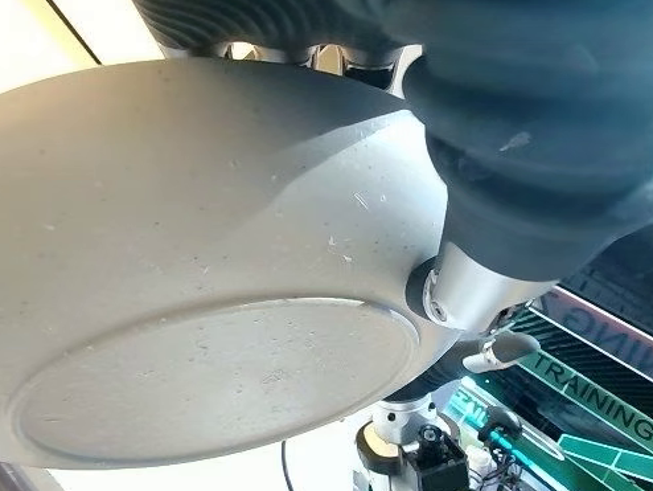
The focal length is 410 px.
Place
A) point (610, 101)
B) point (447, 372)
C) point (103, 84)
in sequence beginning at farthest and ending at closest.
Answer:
1. point (447, 372)
2. point (103, 84)
3. point (610, 101)

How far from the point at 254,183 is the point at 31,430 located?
0.344 feet

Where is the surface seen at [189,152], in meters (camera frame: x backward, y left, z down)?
(-0.079, 0.026, -0.018)

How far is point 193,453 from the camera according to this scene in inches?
7.02

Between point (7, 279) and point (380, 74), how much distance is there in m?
0.100

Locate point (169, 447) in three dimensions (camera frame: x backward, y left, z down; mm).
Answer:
(-165, 63, 82)

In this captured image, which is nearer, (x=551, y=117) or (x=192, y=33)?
(x=551, y=117)

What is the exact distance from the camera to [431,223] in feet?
0.339

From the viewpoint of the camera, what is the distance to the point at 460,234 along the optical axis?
78 mm

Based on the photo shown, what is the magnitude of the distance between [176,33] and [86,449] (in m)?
0.140

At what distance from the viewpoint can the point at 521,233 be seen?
66 millimetres

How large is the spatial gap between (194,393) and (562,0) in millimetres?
130

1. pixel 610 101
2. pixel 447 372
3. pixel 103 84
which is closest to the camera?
pixel 610 101

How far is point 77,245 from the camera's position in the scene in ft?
0.262

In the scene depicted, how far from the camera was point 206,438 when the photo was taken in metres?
0.169

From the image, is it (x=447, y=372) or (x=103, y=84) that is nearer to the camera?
(x=103, y=84)

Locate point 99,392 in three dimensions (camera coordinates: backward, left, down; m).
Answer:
(-0.111, 0.062, 0.040)

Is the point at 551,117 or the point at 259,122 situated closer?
the point at 551,117

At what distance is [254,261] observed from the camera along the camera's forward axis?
0.090m

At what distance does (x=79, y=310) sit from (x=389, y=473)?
0.283 metres

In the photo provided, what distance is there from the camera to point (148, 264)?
0.084 m

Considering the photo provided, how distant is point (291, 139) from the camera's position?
0.275 ft

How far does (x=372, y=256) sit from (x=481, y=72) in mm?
56
